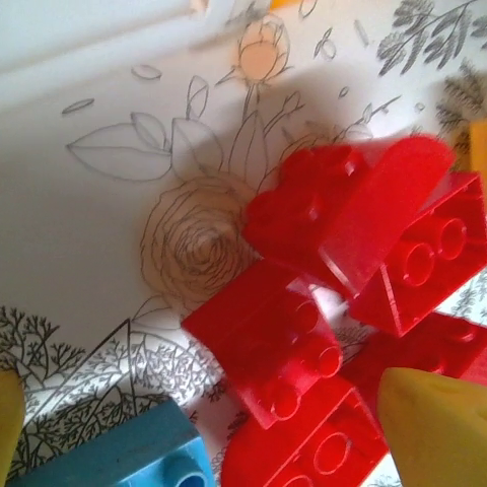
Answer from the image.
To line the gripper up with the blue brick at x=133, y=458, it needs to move 1.6 centimeters left.
